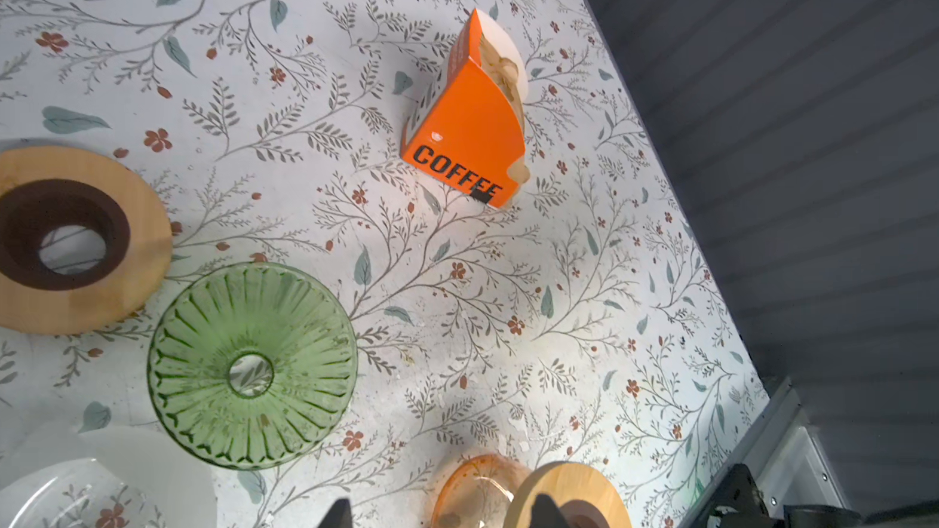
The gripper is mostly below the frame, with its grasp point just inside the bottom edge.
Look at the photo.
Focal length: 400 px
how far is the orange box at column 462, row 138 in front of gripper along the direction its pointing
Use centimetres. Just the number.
29
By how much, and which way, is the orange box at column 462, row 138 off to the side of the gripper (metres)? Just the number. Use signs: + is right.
0.02
